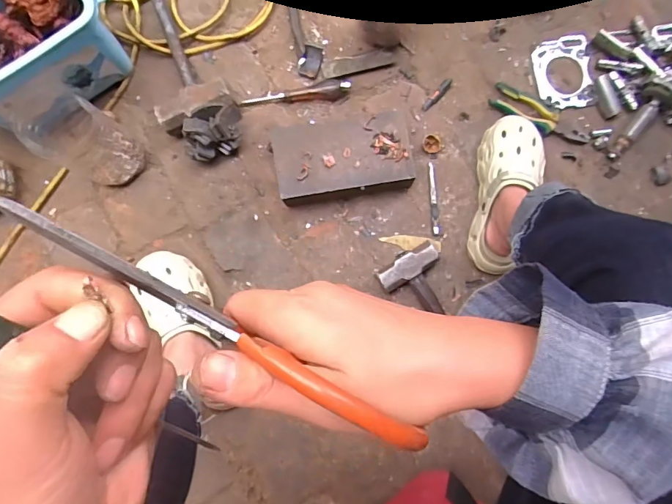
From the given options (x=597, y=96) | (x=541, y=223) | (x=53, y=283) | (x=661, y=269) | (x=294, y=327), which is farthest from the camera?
(x=597, y=96)

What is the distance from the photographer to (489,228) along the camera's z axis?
25.80 inches

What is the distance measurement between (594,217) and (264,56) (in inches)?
24.06

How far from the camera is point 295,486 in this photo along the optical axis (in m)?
0.71

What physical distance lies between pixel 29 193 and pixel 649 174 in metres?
1.01

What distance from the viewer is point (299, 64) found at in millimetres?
749

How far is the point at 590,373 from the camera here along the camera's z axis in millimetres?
185

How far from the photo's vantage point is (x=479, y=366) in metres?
0.19

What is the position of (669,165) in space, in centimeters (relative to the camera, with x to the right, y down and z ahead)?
(53.9, -14.1, 65.3)

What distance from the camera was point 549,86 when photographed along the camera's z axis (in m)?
0.70

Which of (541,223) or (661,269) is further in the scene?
(541,223)

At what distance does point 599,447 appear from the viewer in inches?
7.45

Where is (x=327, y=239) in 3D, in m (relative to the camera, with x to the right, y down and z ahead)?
(-0.012, -0.020, 0.722)

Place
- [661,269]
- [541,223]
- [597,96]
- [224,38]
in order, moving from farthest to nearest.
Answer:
[224,38], [597,96], [541,223], [661,269]

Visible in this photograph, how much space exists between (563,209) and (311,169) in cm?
38.4

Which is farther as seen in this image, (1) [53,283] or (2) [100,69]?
(2) [100,69]

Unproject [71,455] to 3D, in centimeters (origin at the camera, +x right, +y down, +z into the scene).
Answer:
(-9.0, 7.0, 15.9)

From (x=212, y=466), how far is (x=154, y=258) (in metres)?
0.34

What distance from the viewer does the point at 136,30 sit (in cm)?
76.5

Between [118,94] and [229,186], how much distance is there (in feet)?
0.80

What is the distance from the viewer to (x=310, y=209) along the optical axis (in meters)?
0.74

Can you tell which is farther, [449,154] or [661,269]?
[449,154]

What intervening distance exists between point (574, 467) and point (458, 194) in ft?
1.84
